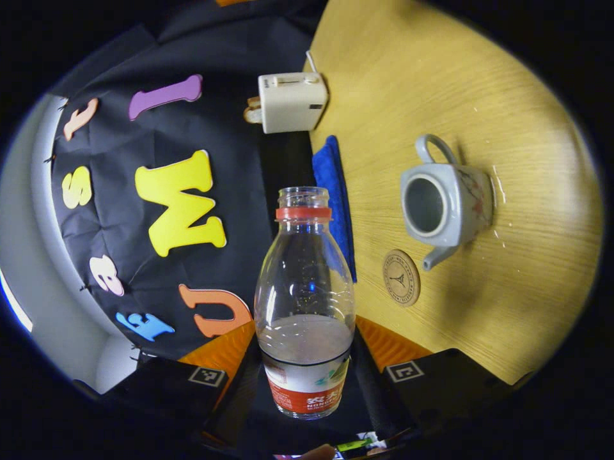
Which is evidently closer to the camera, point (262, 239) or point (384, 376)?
point (384, 376)

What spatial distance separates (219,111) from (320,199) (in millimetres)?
661

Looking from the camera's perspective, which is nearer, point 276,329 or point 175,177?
point 276,329

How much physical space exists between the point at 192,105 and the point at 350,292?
765 mm

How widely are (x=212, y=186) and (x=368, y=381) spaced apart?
2.121 feet

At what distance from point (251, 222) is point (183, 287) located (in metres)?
0.416

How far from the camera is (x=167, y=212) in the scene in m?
0.566

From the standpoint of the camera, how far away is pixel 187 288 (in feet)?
2.136

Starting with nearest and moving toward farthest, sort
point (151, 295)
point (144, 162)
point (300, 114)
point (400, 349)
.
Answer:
point (400, 349)
point (300, 114)
point (144, 162)
point (151, 295)

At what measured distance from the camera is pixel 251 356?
88 millimetres

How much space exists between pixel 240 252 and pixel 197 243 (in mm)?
155

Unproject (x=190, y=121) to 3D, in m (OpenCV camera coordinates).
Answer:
(-0.391, -0.417, 0.504)

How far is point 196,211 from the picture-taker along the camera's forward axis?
58.0 cm

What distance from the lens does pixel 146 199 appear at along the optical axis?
54.3 cm

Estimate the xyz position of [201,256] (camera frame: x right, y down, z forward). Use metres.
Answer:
(-0.361, 0.102, 0.624)

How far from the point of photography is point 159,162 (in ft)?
1.721

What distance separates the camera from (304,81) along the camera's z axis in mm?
342

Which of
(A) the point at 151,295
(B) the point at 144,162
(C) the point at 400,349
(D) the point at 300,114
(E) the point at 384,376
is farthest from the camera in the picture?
(A) the point at 151,295

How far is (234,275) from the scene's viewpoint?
0.645m

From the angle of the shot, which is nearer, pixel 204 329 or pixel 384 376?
pixel 384 376

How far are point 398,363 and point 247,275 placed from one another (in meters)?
0.637

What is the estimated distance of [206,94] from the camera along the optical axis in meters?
0.478

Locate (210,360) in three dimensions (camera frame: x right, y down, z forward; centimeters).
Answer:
(-4.9, 7.5, 7.4)
